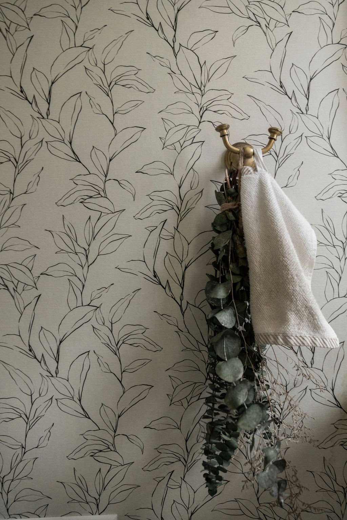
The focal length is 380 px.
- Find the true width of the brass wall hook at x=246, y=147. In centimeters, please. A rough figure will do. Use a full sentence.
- The true width of the brass wall hook at x=246, y=147 is 9 centimeters.
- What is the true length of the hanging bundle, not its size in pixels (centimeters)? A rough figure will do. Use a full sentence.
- The longest visible dimension of the hanging bundle is 56 centimeters.
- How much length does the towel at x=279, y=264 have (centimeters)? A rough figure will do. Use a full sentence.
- At its longest, the towel at x=279, y=264 measures roughly 30 centimeters.
